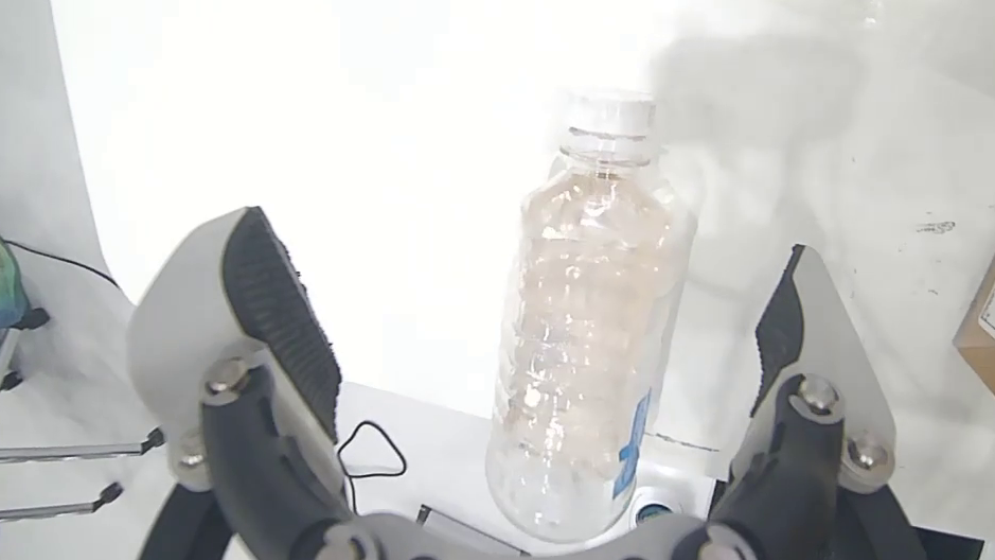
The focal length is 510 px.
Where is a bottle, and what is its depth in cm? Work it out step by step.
Position in the image: (606, 238)
Opposite edges: (510, 300), (670, 333)
Size in pixels = √((670 − 510)² + (333 − 300)²) = 163 px
Real size ≈ 6.3 cm
Depth = focal length × real size ÷ size in pixels = 510 × 6.3 ÷ 163 = 19.7 cm
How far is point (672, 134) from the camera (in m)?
0.201
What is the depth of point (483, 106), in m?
0.216
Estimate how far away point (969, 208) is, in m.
0.184
